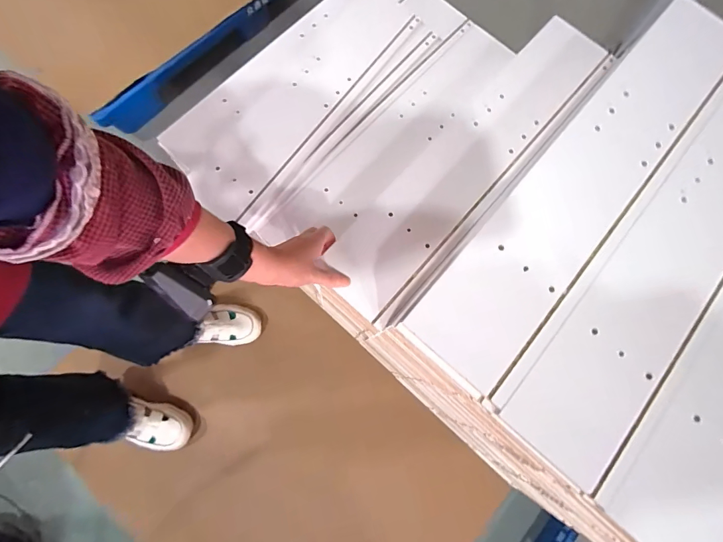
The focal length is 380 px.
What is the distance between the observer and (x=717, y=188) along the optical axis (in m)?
0.41

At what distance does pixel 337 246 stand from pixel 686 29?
0.51 m

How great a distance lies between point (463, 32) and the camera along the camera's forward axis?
68.3cm

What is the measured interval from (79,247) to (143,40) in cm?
134.7

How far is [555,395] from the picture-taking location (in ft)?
1.15

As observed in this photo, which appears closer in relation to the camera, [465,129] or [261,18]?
[465,129]

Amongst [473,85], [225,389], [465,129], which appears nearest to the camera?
[465,129]

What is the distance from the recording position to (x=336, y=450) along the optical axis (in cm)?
88.3

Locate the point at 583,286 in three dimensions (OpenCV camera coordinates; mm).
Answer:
(223, 16, 374)

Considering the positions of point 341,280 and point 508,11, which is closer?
point 341,280

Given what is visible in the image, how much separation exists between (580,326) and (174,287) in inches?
15.41

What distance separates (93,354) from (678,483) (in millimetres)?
1025

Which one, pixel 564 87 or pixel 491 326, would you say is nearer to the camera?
pixel 491 326

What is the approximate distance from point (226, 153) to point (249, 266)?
0.29 meters

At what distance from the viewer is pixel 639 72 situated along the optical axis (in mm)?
424

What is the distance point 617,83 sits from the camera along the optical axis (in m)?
0.42

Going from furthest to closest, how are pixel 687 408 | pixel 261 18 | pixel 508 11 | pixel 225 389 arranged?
pixel 508 11 > pixel 261 18 > pixel 225 389 > pixel 687 408

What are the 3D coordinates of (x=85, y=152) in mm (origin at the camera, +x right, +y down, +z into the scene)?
(-174, -75, 245)

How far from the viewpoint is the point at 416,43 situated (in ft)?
2.15

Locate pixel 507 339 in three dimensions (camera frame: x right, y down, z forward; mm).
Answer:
(143, 67, 367)

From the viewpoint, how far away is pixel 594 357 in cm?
36.0

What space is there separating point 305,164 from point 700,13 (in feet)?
1.82

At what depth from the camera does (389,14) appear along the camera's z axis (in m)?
0.67
